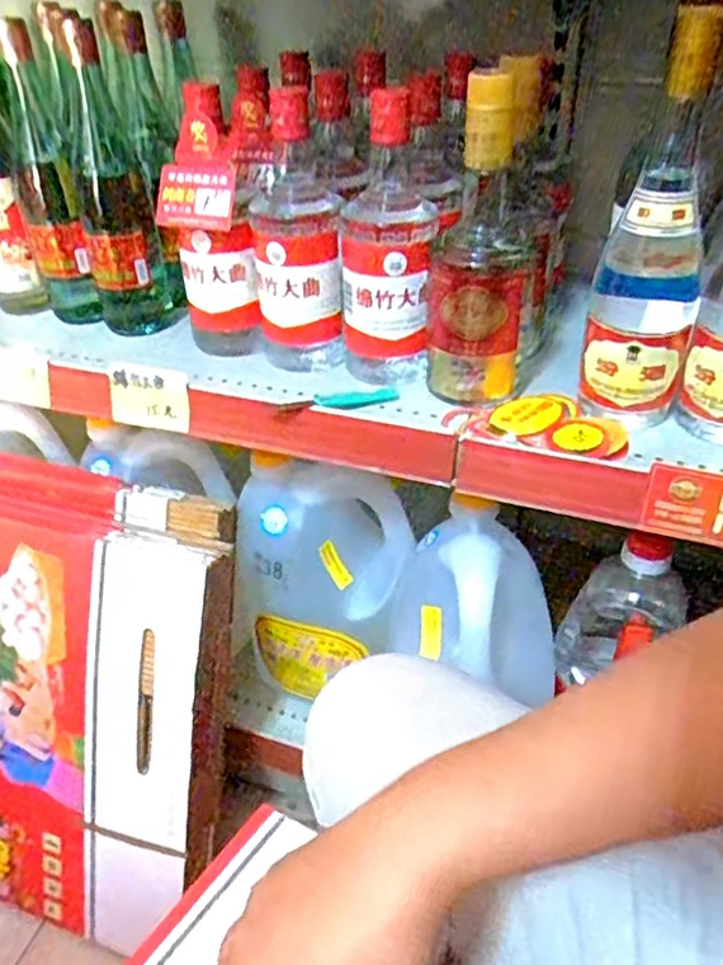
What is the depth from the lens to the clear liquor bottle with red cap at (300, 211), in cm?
60.9
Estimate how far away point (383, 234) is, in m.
0.545
